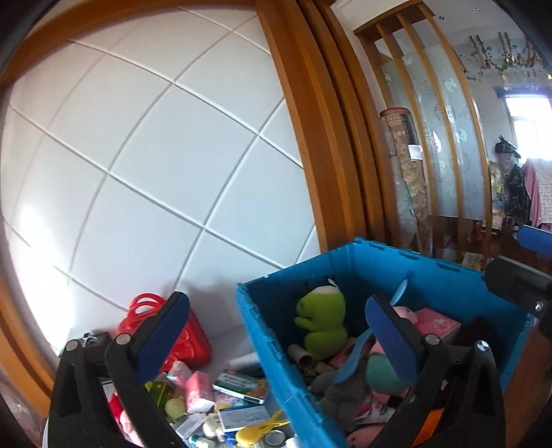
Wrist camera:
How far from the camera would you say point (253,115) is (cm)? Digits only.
76.4
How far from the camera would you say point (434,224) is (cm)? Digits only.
118.2
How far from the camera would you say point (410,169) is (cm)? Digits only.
100.6
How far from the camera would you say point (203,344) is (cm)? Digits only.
60.1
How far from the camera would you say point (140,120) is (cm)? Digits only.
57.7
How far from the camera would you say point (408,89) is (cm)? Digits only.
97.7
